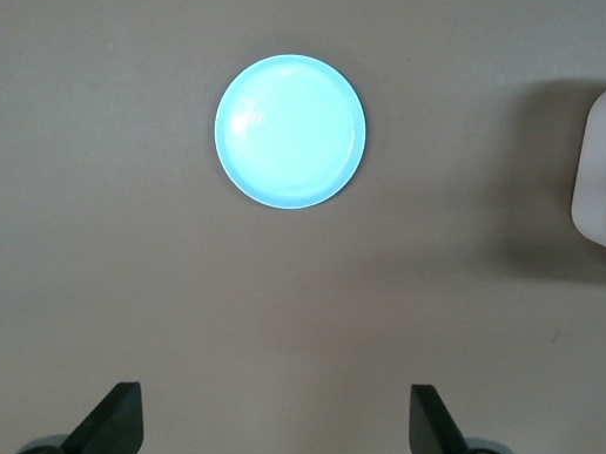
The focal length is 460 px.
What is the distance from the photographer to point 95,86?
1.888 ft

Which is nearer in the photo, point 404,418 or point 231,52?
point 231,52

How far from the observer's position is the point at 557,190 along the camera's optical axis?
58.3 centimetres

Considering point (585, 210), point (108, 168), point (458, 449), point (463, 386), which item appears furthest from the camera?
point (463, 386)

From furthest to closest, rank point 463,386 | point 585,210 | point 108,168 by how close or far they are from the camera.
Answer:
point 463,386, point 108,168, point 585,210

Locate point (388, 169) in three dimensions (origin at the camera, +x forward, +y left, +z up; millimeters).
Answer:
(584, -109, 73)

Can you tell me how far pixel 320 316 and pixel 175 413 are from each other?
10.14 inches

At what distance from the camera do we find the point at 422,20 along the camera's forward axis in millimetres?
553

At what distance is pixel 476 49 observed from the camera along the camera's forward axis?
21.93 inches

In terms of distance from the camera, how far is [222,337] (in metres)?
0.629

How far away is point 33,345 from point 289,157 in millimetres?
450

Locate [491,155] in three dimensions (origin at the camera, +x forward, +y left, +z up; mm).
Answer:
(578, -239, 91)

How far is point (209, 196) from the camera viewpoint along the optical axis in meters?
0.596

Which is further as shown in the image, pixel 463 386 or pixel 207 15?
pixel 463 386

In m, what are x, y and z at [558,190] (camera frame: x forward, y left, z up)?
(0.583, -0.329, 0.047)

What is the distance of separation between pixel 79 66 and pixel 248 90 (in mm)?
216

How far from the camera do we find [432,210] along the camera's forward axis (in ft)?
1.941

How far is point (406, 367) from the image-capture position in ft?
2.065

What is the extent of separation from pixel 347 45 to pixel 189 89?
0.203 metres

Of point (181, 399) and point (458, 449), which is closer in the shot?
point (458, 449)

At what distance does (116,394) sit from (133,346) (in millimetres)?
542

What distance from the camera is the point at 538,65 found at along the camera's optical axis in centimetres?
55.8

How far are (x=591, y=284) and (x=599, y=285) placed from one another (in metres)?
0.011
